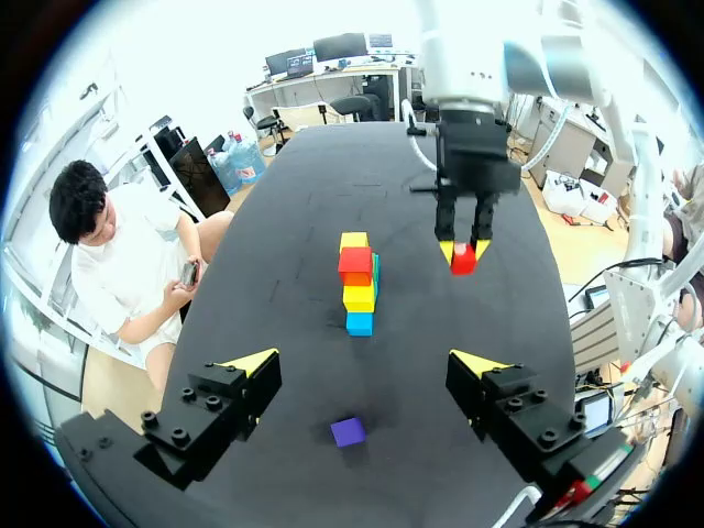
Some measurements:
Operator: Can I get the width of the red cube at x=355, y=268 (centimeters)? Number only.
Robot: 3.2
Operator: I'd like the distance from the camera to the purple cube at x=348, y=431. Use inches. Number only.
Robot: 8.4
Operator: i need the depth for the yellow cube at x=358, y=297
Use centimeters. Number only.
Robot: 23.8
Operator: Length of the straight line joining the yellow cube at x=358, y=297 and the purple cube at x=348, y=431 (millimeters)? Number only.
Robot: 155
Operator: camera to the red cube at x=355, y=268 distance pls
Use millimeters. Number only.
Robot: 222
